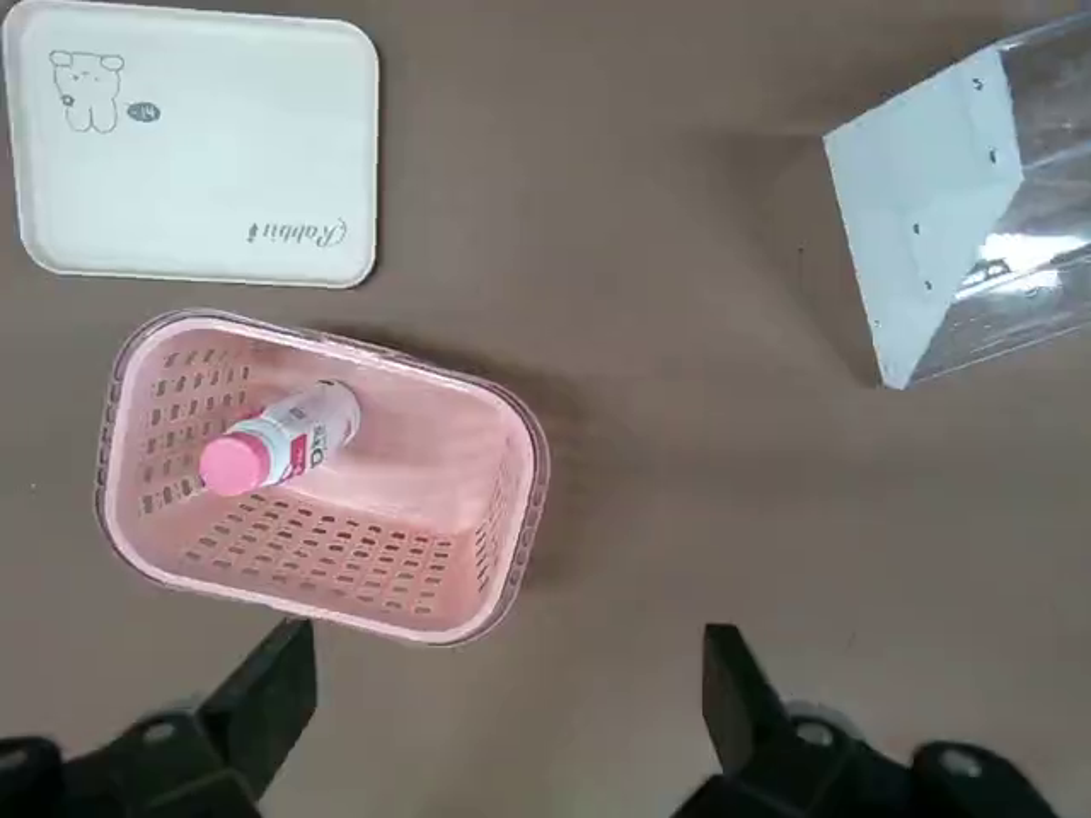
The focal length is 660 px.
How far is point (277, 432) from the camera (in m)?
0.44
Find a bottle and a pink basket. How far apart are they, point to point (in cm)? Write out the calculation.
Bottle: at (266, 450), depth ≈ 42.4 cm
Pink basket: at (403, 541), depth ≈ 60.1 cm
Offset across the image ≈ 10.3 cm
Depth offset = 60.1 - 42.4 = 17.7 cm
Straight-line distance = sqrt(offset across the image^2 + depth offset^2) = sqrt(10.3^2 + 17.7^2) = 20.5 cm
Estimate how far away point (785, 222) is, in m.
0.60
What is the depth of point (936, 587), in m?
0.66
